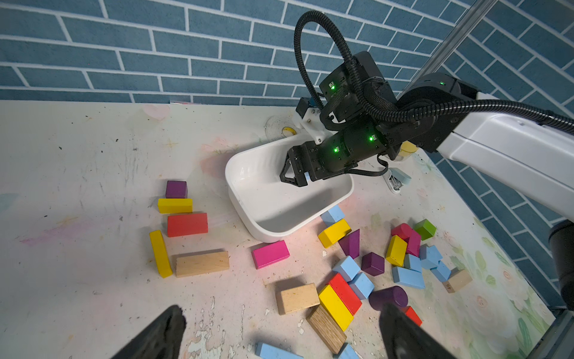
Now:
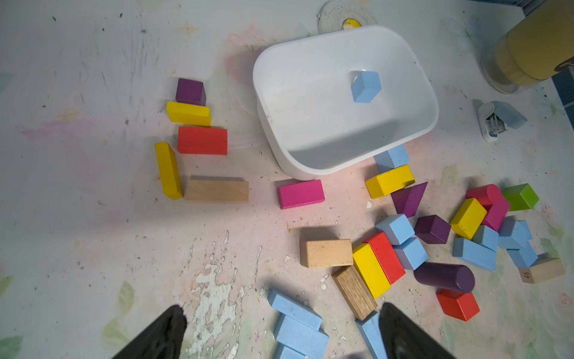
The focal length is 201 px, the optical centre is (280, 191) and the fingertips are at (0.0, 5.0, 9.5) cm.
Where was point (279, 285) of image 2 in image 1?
[264, 337]
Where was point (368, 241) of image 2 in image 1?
[329, 282]
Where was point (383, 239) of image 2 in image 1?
[339, 278]
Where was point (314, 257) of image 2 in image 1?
[288, 303]
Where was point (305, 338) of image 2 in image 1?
out of view
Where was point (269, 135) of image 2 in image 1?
[241, 213]
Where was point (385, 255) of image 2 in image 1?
[343, 292]
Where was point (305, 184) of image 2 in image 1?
[272, 245]
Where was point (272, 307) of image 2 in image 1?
[260, 357]
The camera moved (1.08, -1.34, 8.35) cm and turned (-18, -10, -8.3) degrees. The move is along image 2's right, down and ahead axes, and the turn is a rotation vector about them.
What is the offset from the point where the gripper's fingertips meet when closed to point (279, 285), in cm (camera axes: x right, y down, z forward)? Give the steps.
Match in image 1: (264, 337)
Lens distortion: small, but non-square pixels can throw off triangulation
Estimated depth ≈ 25.3 cm
Right of the camera ≈ -0.1 cm
Down from the camera ≈ 10.9 cm
Offset = (right, down, depth) − fingertips = (-0.1, 10.9, 25.3) − (0.0, 5.0, 9.5) = (-0.1, 5.9, 15.8) cm
Between the fingers? no
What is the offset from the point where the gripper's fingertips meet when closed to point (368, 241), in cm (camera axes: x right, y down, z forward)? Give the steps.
Match in image 1: (329, 282)
Lens distortion: small, but non-square pixels can throw off triangulation
Estimated depth ≈ 27.4 cm
Right of the camera ≈ 12.0 cm
Down from the camera ≈ 6.3 cm
Offset = (right, down, depth) − fingertips = (12.0, 6.3, 27.4) − (0.0, 5.0, 9.5) = (12.0, 1.3, 17.9) cm
Between the fingers? no
